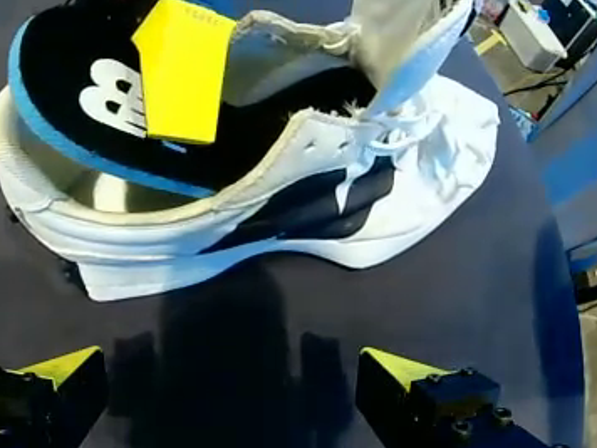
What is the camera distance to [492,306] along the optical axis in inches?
8.99

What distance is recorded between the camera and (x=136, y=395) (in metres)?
0.164

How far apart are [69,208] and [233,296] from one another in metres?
0.111

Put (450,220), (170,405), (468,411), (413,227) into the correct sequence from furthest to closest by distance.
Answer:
(450,220) > (413,227) > (170,405) > (468,411)

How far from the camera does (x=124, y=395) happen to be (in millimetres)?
163

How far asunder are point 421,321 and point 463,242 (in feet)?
0.224

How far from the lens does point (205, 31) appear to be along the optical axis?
87mm

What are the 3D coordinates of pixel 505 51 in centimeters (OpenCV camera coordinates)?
(130.7, -100.7, 169.7)

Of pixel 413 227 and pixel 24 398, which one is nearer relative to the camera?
pixel 24 398

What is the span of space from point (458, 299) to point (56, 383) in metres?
0.233

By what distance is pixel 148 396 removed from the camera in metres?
0.166

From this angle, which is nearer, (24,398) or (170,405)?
(24,398)

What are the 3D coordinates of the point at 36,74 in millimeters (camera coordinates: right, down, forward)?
(-71, -43, 72)

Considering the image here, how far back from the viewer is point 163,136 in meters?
0.091

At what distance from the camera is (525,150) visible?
0.292 meters

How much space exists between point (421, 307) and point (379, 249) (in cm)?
5.2

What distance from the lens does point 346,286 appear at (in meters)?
0.211
